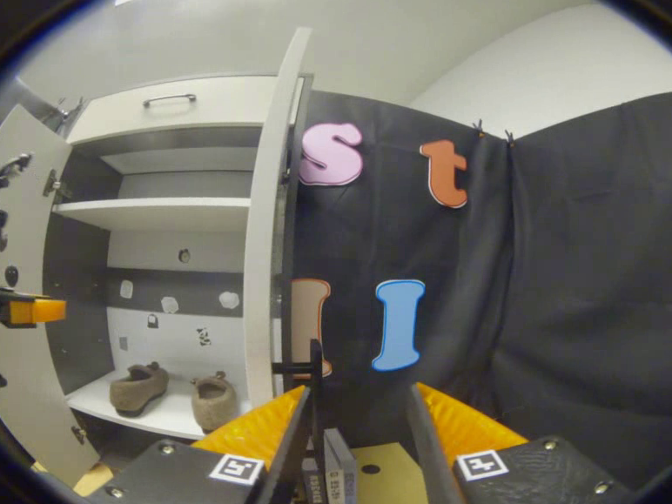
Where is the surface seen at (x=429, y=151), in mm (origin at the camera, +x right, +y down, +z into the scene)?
(293, -374, 814)

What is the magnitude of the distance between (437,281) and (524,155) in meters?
0.69

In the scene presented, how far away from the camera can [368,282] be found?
0.70 m

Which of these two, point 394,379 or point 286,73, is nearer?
point 286,73

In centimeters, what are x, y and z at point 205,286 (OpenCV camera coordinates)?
(-32.8, 9.3, 64.4)

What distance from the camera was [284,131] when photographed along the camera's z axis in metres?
0.17

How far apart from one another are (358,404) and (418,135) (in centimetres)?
96.0

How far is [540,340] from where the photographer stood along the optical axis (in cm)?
60.7

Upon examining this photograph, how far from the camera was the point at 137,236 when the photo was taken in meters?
0.63

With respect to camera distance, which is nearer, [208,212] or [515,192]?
[208,212]

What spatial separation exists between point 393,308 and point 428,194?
0.39 m

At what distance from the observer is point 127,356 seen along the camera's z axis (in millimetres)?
560

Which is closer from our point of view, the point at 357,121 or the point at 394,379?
the point at 394,379

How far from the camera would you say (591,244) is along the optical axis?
21.25 inches

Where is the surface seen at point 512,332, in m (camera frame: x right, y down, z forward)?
(0.534, 0.272, 0.696)

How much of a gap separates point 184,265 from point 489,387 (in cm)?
99.3

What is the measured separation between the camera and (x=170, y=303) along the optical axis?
0.62 metres

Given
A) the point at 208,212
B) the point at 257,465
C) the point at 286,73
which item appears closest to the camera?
the point at 257,465

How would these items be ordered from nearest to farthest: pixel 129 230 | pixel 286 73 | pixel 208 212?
pixel 286 73 → pixel 208 212 → pixel 129 230

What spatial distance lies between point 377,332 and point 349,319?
8.6 centimetres

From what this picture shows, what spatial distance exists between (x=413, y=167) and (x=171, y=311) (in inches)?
31.88

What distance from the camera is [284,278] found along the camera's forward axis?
36.4 centimetres

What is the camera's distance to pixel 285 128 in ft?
0.54
